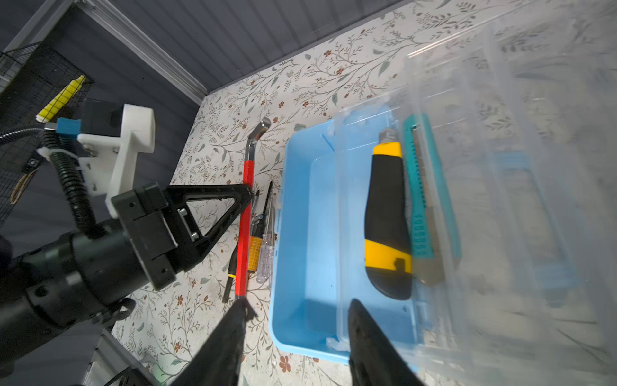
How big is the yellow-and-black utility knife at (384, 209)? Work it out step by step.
True size ~ 15.8 cm
Edges: (380, 133), (390, 297)
Apparent size = sqrt((390 - 380)**2 + (297 - 133)**2) = 164 px
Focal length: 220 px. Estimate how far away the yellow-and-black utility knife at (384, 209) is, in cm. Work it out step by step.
Depth = focal length * true size / apparent size = 220 * 15.8 / 164 = 21.2 cm
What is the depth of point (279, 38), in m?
0.577
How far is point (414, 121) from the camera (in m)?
0.230
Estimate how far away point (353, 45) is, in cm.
44.6
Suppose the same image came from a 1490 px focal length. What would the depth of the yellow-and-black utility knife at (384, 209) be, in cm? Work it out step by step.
Depth = focal length * true size / apparent size = 1490 * 15.8 / 164 = 143.5 cm
